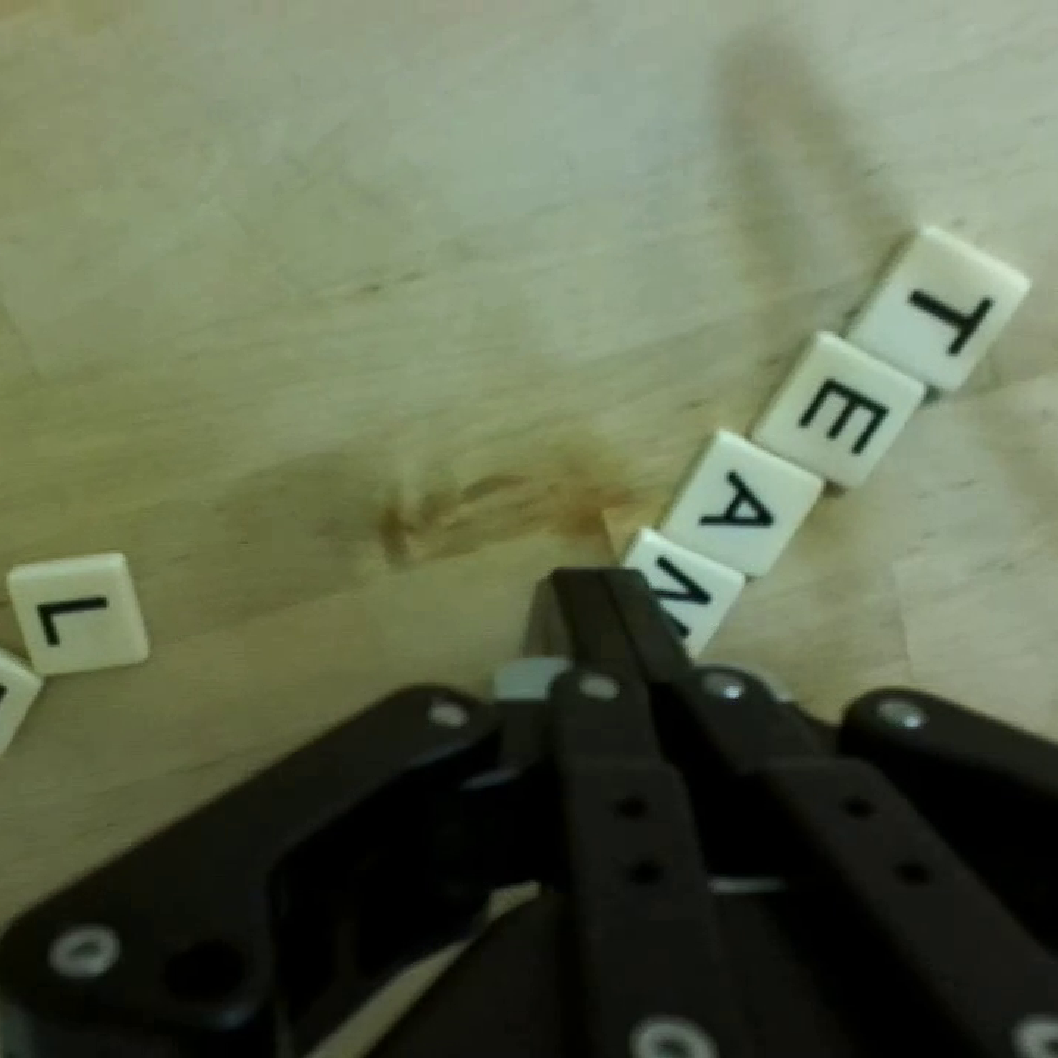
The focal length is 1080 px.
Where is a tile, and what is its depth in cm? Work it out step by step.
Location: (836, 416)
Opposite edges: (805, 468), (873, 358)
Span in pixels = sqrt((873 - 805)**2 + (468 - 358)**2) = 129 px
True span ~ 1.9 cm
Distance = focal length * true span / span in pixels = 1080 * 1.9 / 129 = 15.9 cm
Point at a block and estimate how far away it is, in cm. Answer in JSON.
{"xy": [941, 306], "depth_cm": 15.6}
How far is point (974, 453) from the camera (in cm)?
16.5
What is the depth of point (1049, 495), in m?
0.17
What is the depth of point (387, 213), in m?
0.15
